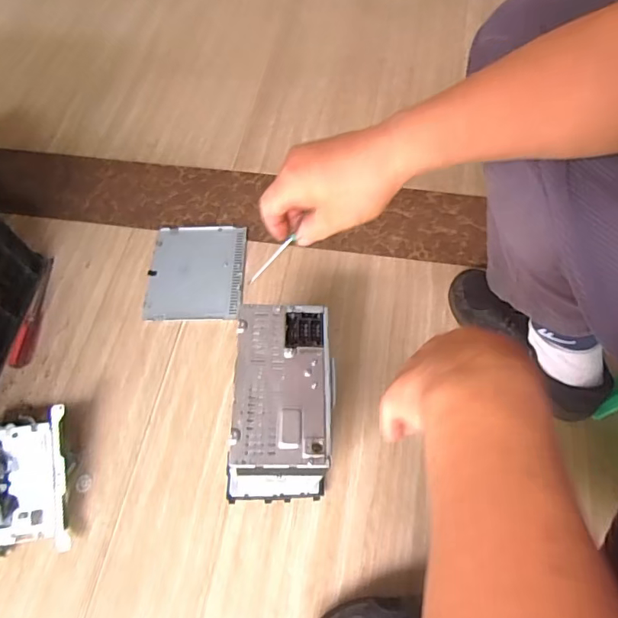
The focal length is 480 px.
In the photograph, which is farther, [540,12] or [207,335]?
[207,335]

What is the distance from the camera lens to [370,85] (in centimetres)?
99.1

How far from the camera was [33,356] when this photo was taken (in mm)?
793

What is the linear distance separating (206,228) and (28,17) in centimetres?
85.1

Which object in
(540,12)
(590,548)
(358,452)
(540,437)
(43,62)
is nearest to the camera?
(590,548)

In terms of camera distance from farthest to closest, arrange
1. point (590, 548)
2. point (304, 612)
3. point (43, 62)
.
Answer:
point (43, 62) > point (304, 612) > point (590, 548)

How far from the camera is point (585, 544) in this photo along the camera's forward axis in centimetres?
17.0

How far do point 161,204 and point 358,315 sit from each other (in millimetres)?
427

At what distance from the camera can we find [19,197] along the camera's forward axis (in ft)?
3.291

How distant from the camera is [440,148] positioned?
33.6cm

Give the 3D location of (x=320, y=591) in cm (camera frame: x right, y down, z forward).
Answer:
(1.5, 34.6, 60.1)

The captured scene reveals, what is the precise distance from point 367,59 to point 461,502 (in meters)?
1.035

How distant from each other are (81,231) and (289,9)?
0.738 metres

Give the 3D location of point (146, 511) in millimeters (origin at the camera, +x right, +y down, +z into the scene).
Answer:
(-219, 272, 668)

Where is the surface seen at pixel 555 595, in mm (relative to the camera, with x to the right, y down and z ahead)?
(80, 93, 156)

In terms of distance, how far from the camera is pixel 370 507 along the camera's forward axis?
63.6 cm

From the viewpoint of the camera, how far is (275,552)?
2.061ft

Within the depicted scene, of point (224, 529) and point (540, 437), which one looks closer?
point (540, 437)

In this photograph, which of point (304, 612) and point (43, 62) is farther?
point (43, 62)

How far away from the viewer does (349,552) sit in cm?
61.8

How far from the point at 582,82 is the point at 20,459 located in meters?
0.749

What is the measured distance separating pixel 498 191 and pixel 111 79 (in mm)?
981

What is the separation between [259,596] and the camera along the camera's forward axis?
0.608 meters
